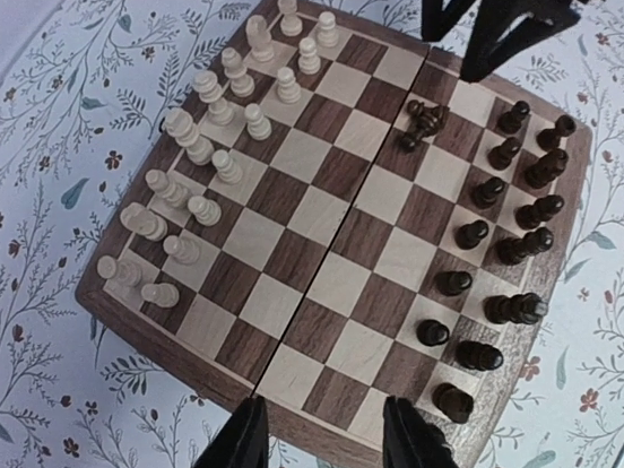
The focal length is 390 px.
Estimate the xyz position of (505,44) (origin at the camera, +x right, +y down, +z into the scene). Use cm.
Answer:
(11.2, -10.9, 18.5)

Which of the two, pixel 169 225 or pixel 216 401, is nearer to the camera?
pixel 216 401

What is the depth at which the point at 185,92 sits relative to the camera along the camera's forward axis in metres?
0.289

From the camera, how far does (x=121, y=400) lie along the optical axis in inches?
9.49

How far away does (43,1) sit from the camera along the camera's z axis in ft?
1.110

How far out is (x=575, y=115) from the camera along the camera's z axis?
0.263 metres

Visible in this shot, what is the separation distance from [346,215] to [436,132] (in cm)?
7.9

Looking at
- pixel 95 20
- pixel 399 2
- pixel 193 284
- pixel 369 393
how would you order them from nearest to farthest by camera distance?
pixel 369 393
pixel 193 284
pixel 399 2
pixel 95 20

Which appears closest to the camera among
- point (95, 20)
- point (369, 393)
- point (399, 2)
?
point (369, 393)

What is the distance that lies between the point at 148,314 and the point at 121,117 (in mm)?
172

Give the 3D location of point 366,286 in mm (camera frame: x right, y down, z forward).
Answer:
(32, 31, 222)

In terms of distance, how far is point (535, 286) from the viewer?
215 millimetres

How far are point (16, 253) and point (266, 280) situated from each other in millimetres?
237

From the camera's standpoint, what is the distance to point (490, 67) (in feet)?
0.638

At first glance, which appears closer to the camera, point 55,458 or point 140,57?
point 55,458

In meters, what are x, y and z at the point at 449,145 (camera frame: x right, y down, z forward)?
(0.090, -0.058, 0.237)

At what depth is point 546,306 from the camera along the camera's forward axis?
162mm

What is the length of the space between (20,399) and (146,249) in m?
0.193

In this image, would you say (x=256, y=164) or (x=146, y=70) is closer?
(x=256, y=164)

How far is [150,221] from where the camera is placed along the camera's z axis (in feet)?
0.715

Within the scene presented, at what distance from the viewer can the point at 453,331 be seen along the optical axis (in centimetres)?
21.3

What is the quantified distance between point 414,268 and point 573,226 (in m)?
0.140

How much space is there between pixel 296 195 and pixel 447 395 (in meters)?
0.146
